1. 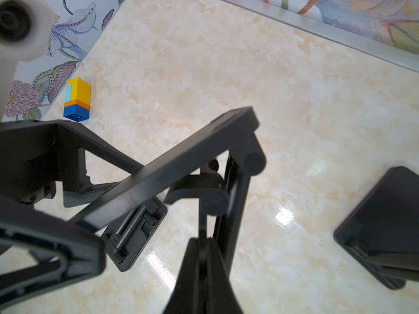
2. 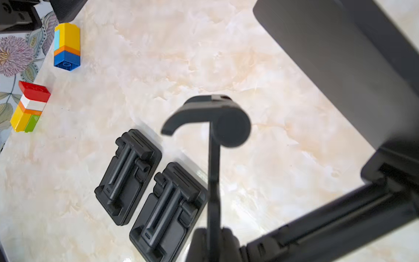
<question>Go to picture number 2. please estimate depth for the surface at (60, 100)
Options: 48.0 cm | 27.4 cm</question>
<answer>48.0 cm</answer>
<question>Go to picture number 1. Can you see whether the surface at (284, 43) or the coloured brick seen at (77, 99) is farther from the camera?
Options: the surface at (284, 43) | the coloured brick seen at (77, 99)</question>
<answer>the coloured brick seen at (77, 99)</answer>
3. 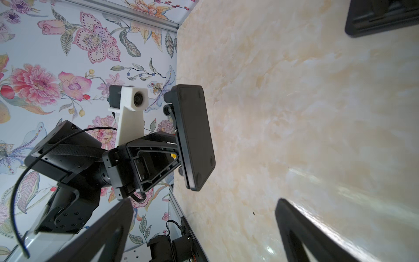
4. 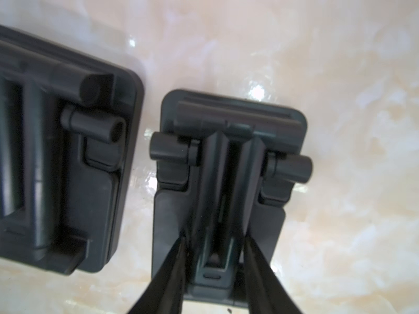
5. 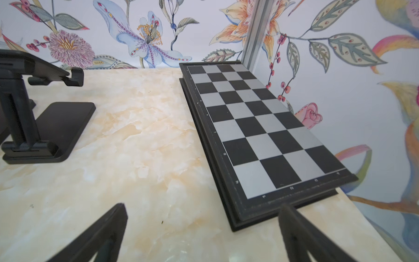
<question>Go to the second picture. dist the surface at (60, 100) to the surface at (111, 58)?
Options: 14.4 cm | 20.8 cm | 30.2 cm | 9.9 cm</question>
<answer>14.4 cm</answer>
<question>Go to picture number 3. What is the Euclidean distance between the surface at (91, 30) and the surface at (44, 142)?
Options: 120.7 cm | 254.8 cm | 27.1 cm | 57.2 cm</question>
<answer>57.2 cm</answer>
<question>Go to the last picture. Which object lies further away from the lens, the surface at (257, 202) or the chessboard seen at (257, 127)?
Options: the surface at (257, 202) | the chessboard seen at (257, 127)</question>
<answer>the chessboard seen at (257, 127)</answer>
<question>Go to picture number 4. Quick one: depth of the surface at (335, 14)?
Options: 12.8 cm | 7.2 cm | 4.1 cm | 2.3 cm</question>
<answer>7.2 cm</answer>
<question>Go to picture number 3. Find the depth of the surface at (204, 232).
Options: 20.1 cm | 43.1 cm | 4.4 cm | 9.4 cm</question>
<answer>43.1 cm</answer>
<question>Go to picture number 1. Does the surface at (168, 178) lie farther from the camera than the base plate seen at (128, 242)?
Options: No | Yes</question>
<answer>No</answer>
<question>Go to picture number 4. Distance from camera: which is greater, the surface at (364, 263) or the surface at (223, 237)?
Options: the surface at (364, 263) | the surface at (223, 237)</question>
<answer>the surface at (364, 263)</answer>
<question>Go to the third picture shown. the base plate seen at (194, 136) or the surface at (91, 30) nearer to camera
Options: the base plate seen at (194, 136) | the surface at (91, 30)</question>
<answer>the base plate seen at (194, 136)</answer>
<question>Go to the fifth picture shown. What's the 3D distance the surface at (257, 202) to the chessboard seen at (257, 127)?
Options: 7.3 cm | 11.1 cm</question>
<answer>11.1 cm</answer>
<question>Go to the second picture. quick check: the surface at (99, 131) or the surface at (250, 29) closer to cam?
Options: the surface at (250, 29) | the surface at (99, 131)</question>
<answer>the surface at (250, 29)</answer>
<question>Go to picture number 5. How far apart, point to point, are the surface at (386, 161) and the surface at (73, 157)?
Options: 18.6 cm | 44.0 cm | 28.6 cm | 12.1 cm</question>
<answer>44.0 cm</answer>
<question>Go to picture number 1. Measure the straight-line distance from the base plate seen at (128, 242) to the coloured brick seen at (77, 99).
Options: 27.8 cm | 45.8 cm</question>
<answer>27.8 cm</answer>
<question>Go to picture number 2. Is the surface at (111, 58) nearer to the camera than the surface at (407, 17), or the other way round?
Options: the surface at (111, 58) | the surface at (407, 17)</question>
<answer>the surface at (407, 17)</answer>
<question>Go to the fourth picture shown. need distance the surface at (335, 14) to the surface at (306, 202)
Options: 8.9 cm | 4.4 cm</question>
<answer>8.9 cm</answer>
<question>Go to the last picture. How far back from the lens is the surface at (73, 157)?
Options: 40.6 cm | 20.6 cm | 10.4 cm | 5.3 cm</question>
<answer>20.6 cm</answer>
